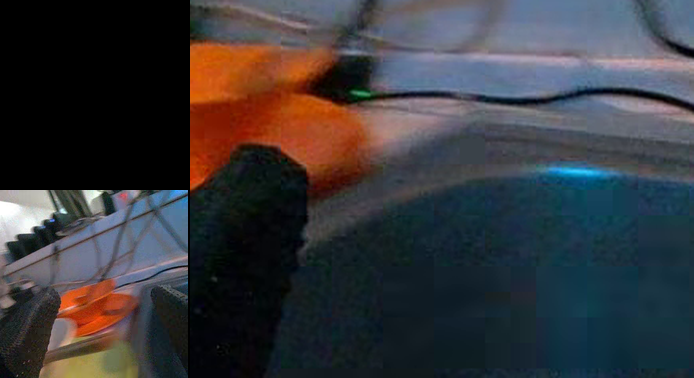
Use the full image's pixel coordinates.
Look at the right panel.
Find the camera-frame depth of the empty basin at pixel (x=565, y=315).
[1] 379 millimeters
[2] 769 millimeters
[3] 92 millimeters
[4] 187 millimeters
[1] 379 millimeters
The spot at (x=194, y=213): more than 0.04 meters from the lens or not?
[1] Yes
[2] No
[1] Yes
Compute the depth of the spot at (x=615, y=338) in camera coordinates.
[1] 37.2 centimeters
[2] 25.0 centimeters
[1] 37.2 centimeters
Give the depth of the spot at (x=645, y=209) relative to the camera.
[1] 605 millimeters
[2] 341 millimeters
[2] 341 millimeters
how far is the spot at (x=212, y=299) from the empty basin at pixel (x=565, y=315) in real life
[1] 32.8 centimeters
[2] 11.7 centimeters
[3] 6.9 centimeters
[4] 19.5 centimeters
[1] 32.8 centimeters
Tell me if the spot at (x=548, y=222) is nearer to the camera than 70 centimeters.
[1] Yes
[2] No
[1] Yes
